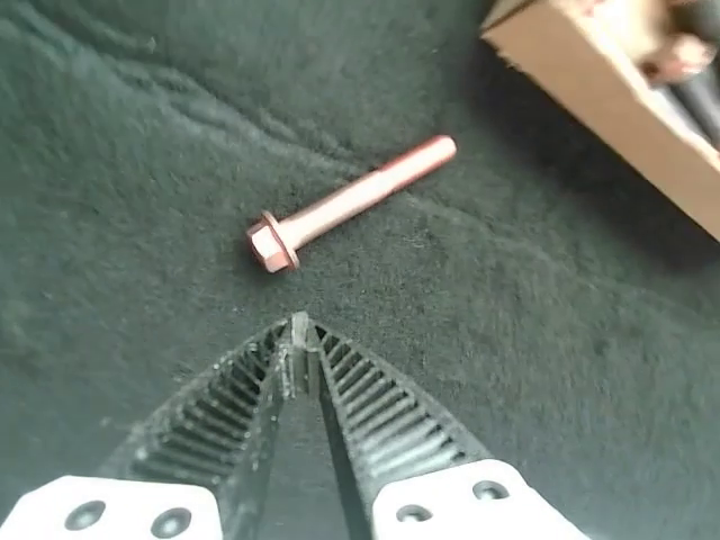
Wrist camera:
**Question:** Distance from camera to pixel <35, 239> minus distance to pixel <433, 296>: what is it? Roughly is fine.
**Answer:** -3 cm.

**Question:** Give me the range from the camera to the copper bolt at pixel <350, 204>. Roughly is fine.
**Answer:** 16 cm.

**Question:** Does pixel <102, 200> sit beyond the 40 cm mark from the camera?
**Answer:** No.

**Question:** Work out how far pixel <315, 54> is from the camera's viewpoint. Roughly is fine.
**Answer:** 16 cm.

